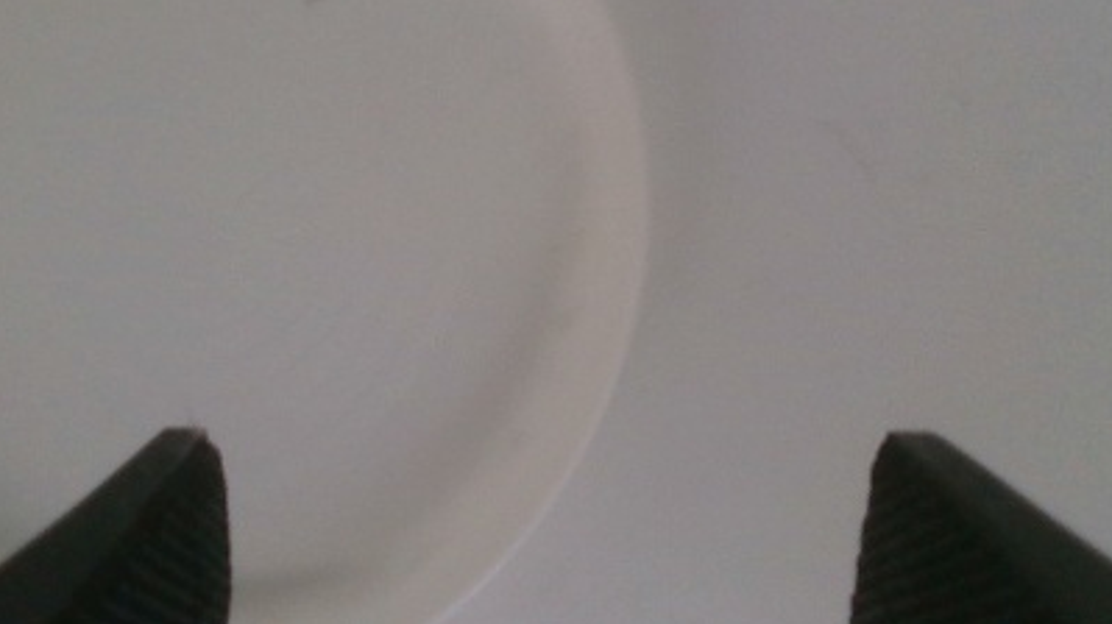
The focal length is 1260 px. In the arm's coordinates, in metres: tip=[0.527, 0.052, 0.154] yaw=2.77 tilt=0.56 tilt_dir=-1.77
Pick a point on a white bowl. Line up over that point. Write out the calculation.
White bowl: pixel (182, 213)
Where the gripper would land: (581, 475)
Error right in the image ~ -0.082 m
Error up in the image ~ 0.053 m
Image right, in the arm's axes = (cos(yaw), sin(yaw)) = (cos(2.77), sin(2.77)) = (-0.932, 0.363)
Image up, in the arm's axes = (-sin(yaw), cos(yaw)) = (-0.363, -0.932)
Move = error right * image right + error up * image up = -0.082 * (-0.932, 0.363) + 0.053 * (-0.363, -0.932) = (0.057, -0.079) m
New position = tip + move = (0.527, 0.052) + (0.057, -0.079) = (0.584, -0.027) m
Distance to move = sqrt(0.057**2 + (-0.079)**2) = 0.097 m
Lined up already (within 0.02 m)? 0.097 >= 0.02, so no
